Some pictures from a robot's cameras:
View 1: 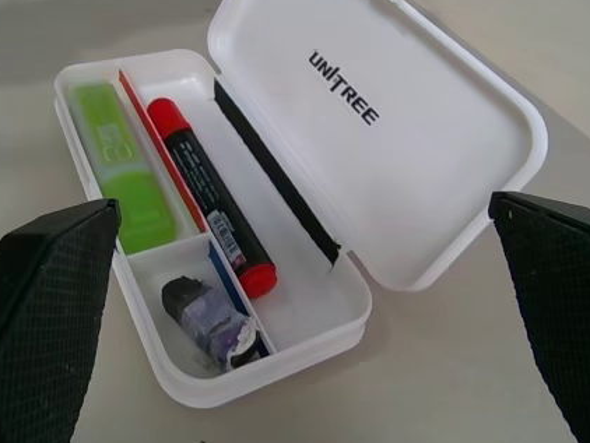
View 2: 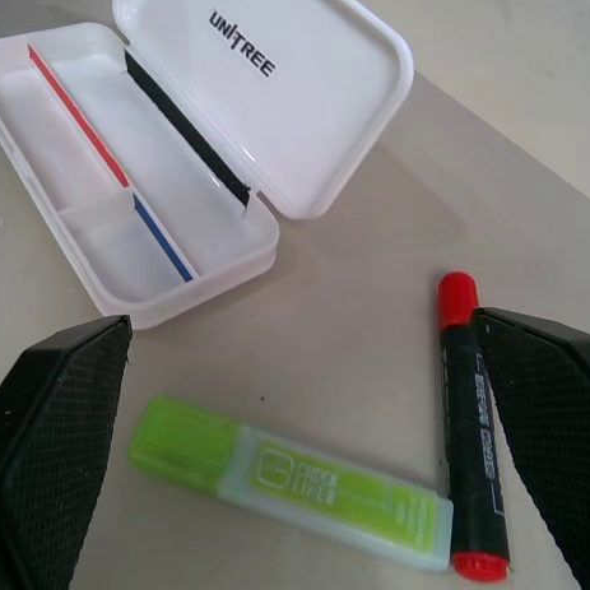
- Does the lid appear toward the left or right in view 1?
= right
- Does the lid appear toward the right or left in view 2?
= left
